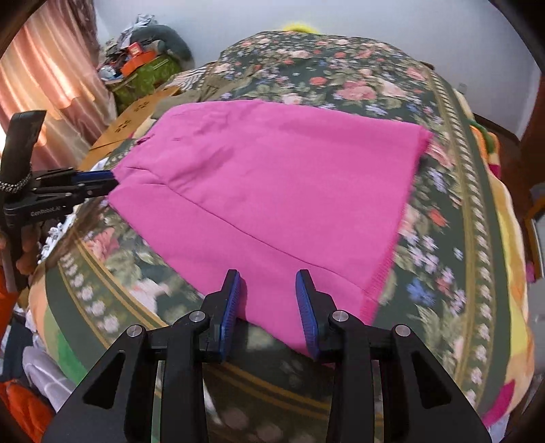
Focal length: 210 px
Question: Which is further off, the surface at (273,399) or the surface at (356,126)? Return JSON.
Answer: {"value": "surface at (356,126)"}

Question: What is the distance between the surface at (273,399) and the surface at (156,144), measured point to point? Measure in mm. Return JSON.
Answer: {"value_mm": 254}

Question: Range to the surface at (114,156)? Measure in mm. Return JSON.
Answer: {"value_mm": 381}

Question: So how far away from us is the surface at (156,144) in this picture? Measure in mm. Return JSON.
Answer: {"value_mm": 205}

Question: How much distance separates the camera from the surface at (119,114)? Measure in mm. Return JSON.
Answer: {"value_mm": 1276}

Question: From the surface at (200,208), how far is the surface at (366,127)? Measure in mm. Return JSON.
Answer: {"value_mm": 173}

